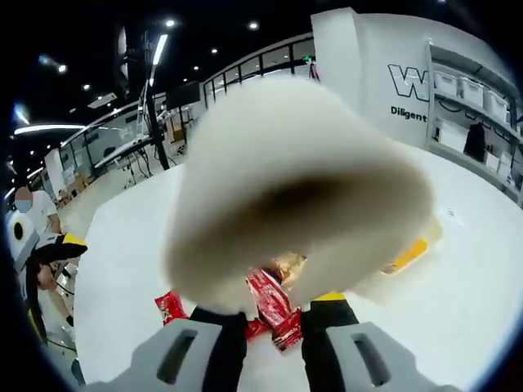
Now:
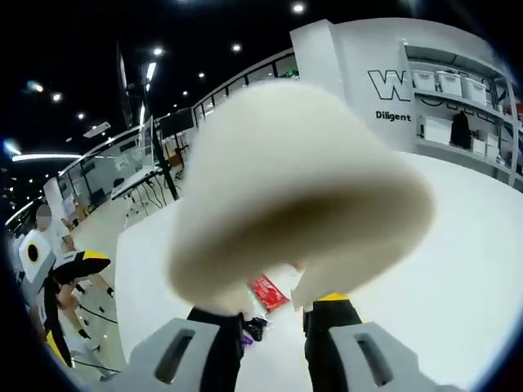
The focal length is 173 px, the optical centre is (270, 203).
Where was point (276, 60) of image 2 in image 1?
[294, 43]
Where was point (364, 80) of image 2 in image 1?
[383, 73]
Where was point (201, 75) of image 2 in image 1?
[214, 51]
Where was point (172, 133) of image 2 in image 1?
[177, 106]
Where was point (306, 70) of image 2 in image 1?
[323, 57]
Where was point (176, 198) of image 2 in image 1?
[165, 169]
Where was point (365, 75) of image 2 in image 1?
[385, 68]
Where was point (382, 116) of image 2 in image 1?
[398, 112]
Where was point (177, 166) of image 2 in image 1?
[181, 140]
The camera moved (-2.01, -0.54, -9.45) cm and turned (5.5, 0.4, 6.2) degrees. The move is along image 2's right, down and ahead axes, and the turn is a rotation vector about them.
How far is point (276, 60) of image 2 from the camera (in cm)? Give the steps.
Match in image 1: (294, 43)
Lens distortion: too large to triangulate
Depth ~ 274.2 cm
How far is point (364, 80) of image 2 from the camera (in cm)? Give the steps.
Match in image 1: (383, 73)
Lens distortion: too large to triangulate
Depth ~ 170.3 cm
